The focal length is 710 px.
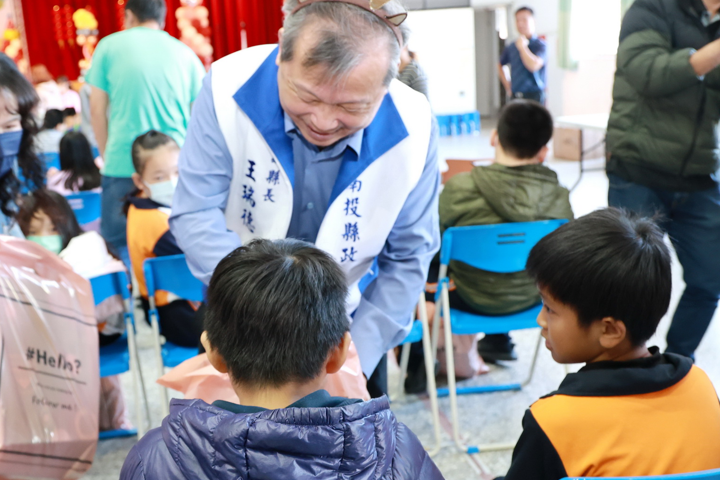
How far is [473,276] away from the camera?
248cm

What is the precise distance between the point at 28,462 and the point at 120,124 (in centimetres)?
212

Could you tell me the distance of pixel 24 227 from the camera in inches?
97.1

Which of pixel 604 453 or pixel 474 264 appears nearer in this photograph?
pixel 604 453

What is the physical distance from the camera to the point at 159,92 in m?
3.20

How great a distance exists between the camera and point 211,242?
1380mm

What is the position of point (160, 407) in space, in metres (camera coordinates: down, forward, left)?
(0.66, 2.71, 0.78)

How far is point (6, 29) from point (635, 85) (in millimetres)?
10008

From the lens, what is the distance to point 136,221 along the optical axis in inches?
100

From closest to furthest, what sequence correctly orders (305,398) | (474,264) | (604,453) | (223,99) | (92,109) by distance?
(305,398) < (604,453) < (223,99) < (474,264) < (92,109)

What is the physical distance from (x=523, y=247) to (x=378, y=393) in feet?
2.69

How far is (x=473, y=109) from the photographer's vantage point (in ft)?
35.5

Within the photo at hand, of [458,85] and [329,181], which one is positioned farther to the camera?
[458,85]

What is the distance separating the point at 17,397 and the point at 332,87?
883mm

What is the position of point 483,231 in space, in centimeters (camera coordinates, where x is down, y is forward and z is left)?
(-3, 231, -39)

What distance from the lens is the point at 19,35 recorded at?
996cm

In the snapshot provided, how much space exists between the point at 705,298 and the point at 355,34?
1.75 m

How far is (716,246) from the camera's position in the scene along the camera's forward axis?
239 centimetres

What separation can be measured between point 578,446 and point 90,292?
1094 mm

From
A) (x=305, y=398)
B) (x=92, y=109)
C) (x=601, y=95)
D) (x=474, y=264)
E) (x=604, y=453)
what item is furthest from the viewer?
(x=601, y=95)

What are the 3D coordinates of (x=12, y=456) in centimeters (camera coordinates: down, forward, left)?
(43, 133, 68)

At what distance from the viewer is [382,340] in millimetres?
1488

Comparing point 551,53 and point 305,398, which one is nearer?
point 305,398
